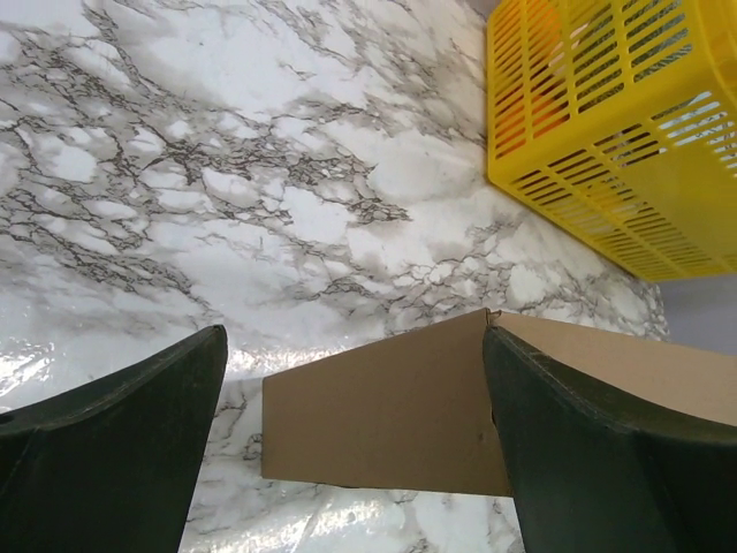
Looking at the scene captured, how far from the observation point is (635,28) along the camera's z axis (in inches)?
14.54

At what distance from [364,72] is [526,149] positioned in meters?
0.17

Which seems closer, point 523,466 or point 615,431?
point 615,431

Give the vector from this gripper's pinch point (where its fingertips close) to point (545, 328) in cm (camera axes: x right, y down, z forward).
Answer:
(6.9, -0.2, 1.2)

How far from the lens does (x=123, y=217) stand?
0.26 meters

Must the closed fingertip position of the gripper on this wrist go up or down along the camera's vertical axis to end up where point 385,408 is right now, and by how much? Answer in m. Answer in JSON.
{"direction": "down", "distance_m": 0.033}

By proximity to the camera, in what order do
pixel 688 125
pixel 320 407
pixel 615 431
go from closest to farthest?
pixel 615 431 → pixel 320 407 → pixel 688 125

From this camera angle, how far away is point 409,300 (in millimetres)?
384

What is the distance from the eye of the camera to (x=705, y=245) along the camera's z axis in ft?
1.78

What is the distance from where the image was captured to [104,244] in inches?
9.84

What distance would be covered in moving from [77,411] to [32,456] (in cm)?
1.6

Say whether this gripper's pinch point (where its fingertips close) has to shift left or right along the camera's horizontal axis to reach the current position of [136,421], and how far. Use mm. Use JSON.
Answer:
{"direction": "left", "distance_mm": 43}

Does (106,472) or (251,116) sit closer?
(106,472)

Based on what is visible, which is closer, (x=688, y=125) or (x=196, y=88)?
(x=196, y=88)

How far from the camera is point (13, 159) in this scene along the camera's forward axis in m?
0.23

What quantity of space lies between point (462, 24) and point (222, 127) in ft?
1.25

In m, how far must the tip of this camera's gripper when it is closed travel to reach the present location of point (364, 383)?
0.06

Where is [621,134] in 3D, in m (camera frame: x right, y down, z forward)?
(0.216, -0.128, 0.386)

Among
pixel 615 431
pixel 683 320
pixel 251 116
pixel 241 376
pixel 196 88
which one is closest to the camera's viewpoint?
pixel 615 431

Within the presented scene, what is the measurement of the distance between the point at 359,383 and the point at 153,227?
162 millimetres

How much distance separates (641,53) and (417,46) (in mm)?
219

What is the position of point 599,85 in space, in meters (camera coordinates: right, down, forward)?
(0.198, -0.171, 0.389)

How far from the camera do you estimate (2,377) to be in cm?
21.0

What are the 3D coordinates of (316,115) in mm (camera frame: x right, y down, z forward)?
(-46, -136, 369)

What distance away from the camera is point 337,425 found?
21.2cm

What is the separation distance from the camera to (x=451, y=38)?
527 mm

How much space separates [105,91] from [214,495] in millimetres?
248
